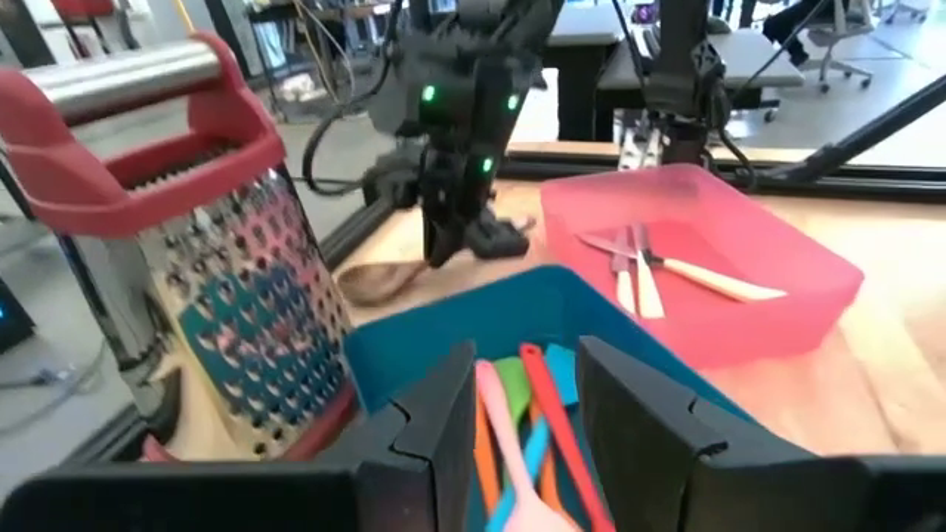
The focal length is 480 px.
1. How far do the arm's fingertips sit from the blue tray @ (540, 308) (centimeters)? Number only.
27.8
2. How far does the hand need to go straight ahead to be even with the red spoon (centimeters)? Number only.
22.0
3. Give the depth of the thin wooden stick-like handle @ (720, 282) relative to the camera. Measure in centimeters. Number only.
43.6
